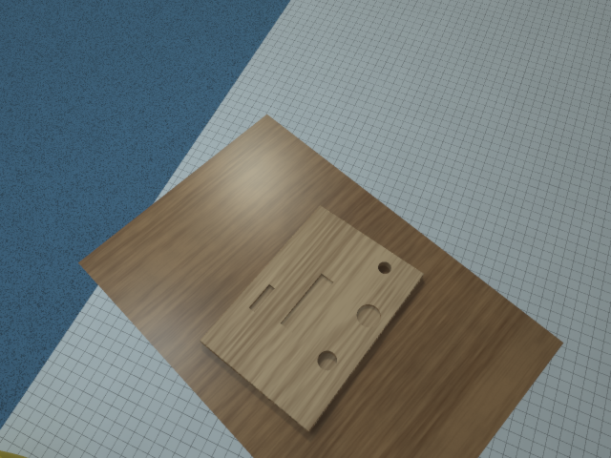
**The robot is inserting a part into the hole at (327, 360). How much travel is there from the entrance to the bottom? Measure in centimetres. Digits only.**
0.8

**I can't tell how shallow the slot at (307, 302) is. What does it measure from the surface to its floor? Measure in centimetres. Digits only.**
0.3

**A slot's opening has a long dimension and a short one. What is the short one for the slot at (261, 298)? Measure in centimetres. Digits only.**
0.7

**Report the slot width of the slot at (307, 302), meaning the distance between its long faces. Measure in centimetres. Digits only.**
1.4

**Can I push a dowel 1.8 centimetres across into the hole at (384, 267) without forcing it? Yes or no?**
no

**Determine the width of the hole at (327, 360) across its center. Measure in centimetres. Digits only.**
1.7

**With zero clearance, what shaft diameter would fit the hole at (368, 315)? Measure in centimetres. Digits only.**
2.2

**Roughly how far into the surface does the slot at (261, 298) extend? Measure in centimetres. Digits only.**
0.4

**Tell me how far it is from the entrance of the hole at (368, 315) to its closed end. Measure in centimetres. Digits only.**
0.4

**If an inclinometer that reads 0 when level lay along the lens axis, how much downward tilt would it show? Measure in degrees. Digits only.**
62

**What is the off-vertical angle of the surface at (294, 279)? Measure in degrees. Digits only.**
90

